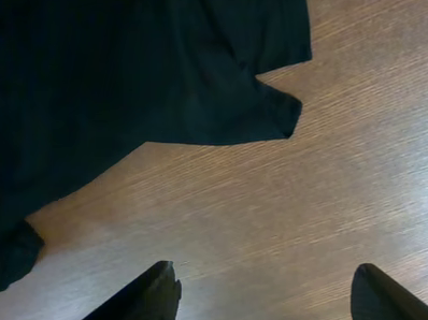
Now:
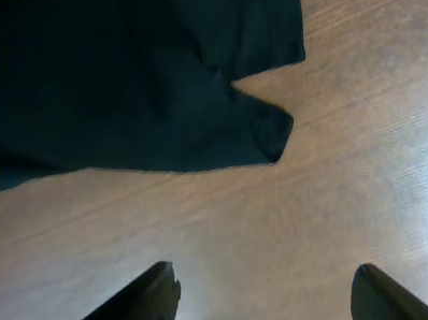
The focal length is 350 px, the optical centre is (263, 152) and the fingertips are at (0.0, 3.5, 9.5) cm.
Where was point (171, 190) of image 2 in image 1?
[205, 161]
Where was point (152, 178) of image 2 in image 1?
[191, 151]
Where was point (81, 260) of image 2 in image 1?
[129, 221]
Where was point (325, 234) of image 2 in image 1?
[327, 198]
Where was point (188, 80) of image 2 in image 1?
[223, 73]
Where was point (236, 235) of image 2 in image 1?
[255, 199]
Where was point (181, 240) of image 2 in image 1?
[210, 202]
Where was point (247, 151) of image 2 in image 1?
[267, 129]
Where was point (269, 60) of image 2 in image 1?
[285, 59]
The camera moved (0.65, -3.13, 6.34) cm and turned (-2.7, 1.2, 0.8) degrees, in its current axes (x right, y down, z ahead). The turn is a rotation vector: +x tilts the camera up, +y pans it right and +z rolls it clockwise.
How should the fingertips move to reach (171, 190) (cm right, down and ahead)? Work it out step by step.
In image 1: (205, 161)
Lens distortion: small
Without the rotation = (205, 161) rotated by (2.7, -1.2, -0.8) degrees = (197, 145)
Shift in y = 145 − 190 = -45 px
Pixels from centre = 145 − 152 = -7 px
Depth = (focal length × move down − pixels from centre × move ahead) / shift = (350 × (-3.13) − (-7) × 6.34) / (-45) = (-1095.5 − (-44.38)) / (-45) = -1051.12 / (-45) = 23.4 cm
Right of the camera = (x − centre x) × depth / focal length = (171 − 263) × 23.4 / 350 = -6.2 cm
Down from the camera = (y − centre y) × depth / focal length = (190 − 152) × 23.4 / 350 = 2.5 cm
From the fingertips = (right, down, depth) − fingertips = (-6.2, 2.5, 23.4) − (0.0, 3.5, 9.5) = (-6.2, -1.0, 13.9) cm
Between the fingers? no
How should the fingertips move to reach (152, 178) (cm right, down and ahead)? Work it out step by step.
In image 1: (191, 151)
Lens distortion: small
Without the rotation = (191, 151) rotated by (2.7, -1.2, -0.8) degrees = (183, 136)
Shift in y = 136 − 178 = -42 px
Pixels from centre = 136 − 152 = -16 px
Depth = (focal length × move down − pixels from centre × move ahead) / shift = (350 × (-3.13) − (-16) × 6.34) / (-42) = (-1095.5 − (-101.44)) / (-42) = -994.06 / (-42) = 23.7 cm
Right of the camera = (x − centre x) × depth / focal length = (152 − 263) × 23.7 / 350 = -7.5 cm
Down from the camera = (y − centre y) × depth / focal length = (178 − 152) × 23.7 / 350 = 1.8 cm
From the fingertips = (right, down, depth) − fingertips = (-7.5, 1.8, 23.7) − (0.0, 3.5, 9.5) = (-7.5, -1.7, 14.2) cm
Between the fingers? no
